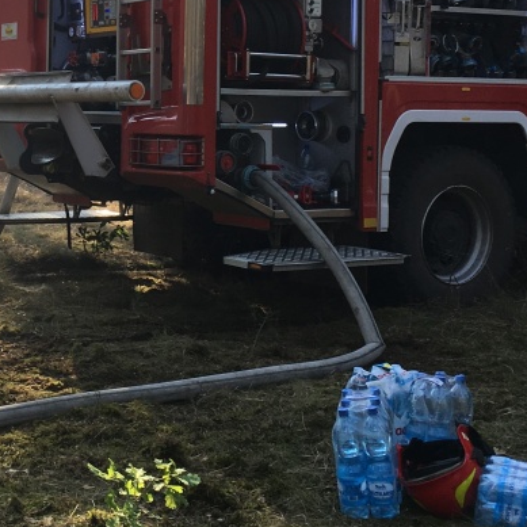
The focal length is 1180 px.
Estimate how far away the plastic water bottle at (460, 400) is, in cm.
402.9
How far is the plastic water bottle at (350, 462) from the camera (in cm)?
371.5
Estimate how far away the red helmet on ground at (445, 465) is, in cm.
370.5
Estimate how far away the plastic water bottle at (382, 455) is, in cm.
369.5
